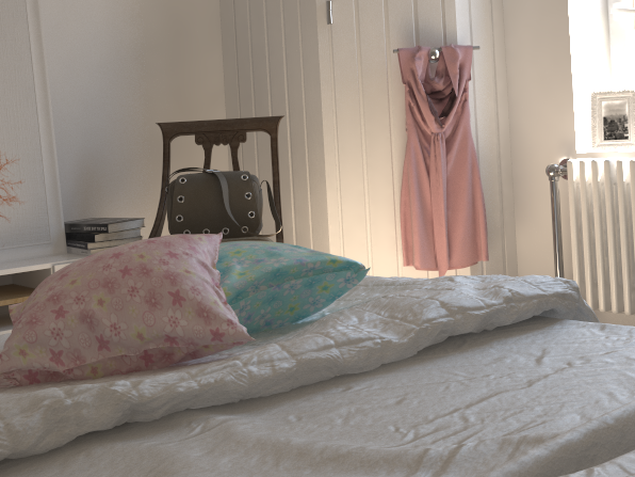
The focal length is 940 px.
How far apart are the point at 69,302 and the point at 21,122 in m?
2.06

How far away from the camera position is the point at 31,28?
3274 mm

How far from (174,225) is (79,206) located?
1.85 feet

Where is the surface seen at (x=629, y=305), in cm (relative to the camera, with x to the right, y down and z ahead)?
(103, 22, 320)

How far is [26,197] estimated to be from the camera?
3.24 metres

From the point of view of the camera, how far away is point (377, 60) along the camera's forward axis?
3.45m

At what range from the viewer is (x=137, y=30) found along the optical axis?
363 cm

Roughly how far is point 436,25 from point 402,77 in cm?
24

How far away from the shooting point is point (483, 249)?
3483mm

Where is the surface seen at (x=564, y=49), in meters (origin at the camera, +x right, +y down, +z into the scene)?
(0.91, -0.69, 3.43)

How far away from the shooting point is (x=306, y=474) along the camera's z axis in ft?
3.28

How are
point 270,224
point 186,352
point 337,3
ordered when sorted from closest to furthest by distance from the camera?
point 186,352, point 337,3, point 270,224

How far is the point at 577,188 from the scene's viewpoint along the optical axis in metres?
3.32

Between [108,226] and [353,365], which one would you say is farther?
[108,226]

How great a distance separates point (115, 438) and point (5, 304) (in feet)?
6.65

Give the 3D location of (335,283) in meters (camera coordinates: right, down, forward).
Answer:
(0.03, 0.08, 1.68)

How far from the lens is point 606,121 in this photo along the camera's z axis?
134 inches

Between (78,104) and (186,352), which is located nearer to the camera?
(186,352)

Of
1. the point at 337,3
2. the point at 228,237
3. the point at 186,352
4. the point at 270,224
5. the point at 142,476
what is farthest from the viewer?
the point at 270,224

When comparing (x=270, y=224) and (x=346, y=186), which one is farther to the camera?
(x=270, y=224)

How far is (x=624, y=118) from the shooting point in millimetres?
3371

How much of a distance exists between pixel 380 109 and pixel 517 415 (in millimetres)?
2408

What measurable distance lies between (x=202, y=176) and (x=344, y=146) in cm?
61
